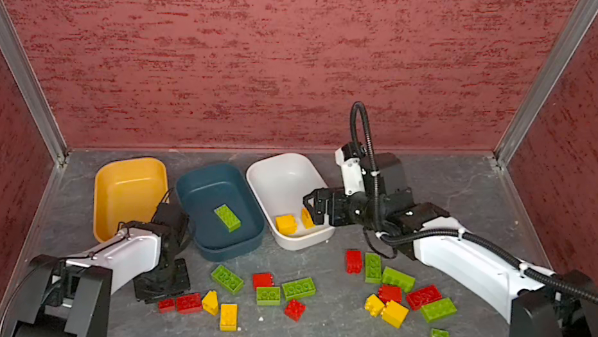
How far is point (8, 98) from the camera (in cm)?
104.1
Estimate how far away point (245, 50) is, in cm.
103.2
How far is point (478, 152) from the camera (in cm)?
126.5
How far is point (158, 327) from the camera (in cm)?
93.0
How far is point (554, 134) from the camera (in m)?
1.082
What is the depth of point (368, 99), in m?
1.141
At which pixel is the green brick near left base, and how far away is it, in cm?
(232, 223), 107.4 cm
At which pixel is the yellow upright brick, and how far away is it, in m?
(228, 313), 0.939 m
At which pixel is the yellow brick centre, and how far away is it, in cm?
(286, 224), 105.3 cm
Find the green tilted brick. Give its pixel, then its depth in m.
(221, 274), 0.988 m
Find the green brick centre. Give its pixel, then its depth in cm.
(304, 287), 96.5 cm
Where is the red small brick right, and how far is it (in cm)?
(387, 293), 95.5 cm
